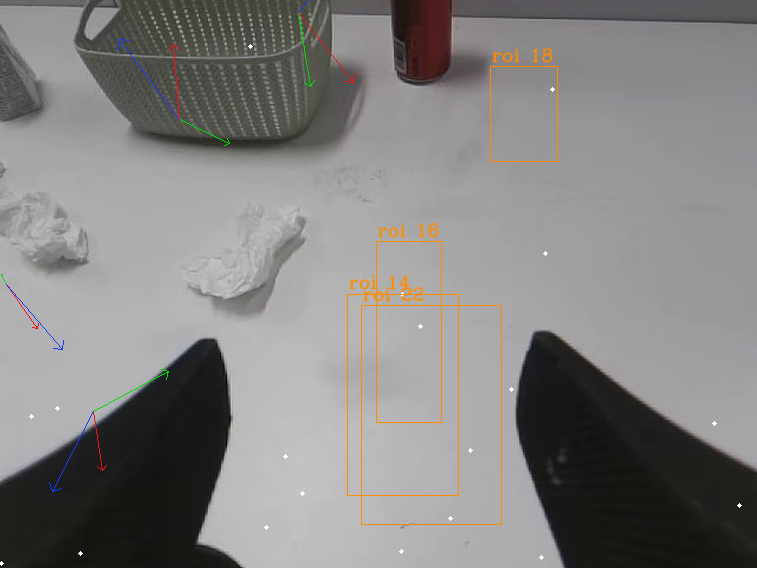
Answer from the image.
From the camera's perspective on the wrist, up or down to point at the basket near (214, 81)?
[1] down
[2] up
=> [2] up
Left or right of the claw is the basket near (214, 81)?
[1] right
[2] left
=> [2] left
